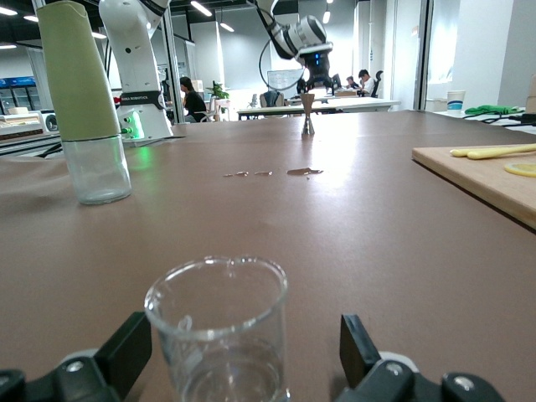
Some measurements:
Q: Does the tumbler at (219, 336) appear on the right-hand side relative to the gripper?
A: No
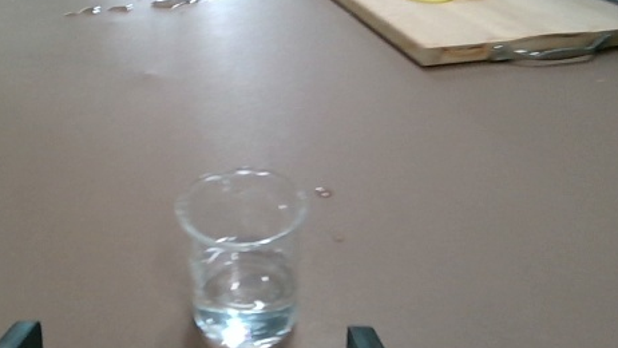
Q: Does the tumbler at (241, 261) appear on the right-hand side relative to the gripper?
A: Yes
